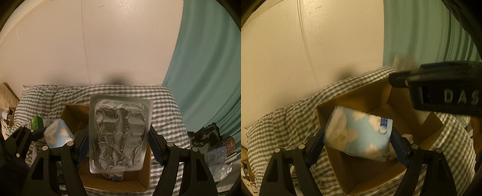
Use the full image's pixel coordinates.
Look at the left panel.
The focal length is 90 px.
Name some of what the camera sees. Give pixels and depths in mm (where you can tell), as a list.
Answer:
- teal curtain (211, 67)
- green-and-white carton (37, 121)
- tissue pack (58, 134): 118 mm
- grey-and-white checked bed (45, 98): 339 mm
- box (116, 175): 163 mm
- silver foil blister pack (119, 132): 92 mm

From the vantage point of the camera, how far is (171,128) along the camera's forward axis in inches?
10.63

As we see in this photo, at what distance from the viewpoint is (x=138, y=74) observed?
1.183ft

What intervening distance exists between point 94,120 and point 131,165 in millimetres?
73

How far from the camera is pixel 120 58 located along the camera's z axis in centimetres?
31.1

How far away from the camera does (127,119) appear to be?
0.307 feet

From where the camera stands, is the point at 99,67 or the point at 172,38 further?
the point at 99,67

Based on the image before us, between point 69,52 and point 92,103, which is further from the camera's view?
point 69,52

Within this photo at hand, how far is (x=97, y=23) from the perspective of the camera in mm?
209

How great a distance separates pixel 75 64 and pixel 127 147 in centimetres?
35.6

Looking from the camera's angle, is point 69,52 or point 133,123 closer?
point 133,123

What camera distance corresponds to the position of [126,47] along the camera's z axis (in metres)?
0.278

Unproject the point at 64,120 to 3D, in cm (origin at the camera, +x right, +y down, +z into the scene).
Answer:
(-14.8, 5.0, 20.9)

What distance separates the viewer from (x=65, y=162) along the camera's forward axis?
48 mm

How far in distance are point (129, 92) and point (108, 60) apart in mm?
144

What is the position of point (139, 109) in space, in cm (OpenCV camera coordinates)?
(2.0, 0.9, 9.6)

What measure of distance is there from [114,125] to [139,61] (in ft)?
0.959

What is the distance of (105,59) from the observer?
31.2 centimetres
